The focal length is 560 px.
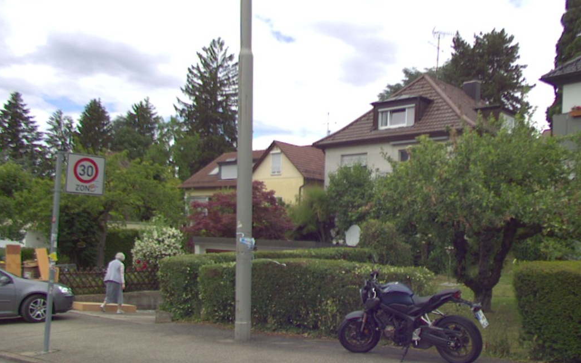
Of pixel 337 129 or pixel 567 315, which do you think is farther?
pixel 337 129

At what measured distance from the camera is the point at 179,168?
6734 cm

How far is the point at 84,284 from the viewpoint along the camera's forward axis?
17009mm

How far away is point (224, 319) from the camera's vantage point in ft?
35.5

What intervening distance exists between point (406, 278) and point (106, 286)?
11.2 meters

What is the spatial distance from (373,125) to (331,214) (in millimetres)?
9527

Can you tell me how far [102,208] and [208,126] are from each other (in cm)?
5592

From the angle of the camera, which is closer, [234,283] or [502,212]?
[502,212]

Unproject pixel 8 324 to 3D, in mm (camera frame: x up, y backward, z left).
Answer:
(-2901, -11858, 5821)

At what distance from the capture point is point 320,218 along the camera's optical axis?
2313cm

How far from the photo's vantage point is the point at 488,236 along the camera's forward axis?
11.2 metres

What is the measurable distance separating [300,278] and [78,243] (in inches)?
735

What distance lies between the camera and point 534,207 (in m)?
8.81

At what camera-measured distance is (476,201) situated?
27.8ft

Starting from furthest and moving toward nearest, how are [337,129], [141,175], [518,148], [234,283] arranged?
[337,129]
[141,175]
[234,283]
[518,148]

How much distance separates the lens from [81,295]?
16.9 metres

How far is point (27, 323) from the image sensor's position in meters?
12.1

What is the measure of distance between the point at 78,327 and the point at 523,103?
9.53 m

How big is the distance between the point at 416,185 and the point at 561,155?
270 centimetres

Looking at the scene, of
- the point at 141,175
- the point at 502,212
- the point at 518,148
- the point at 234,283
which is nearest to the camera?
the point at 502,212

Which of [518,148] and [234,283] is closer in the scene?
[518,148]

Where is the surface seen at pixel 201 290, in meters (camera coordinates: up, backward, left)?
(-2.21, -11.73, 1.85)

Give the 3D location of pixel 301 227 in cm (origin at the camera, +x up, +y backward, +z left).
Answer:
(-198, -2462, -51)
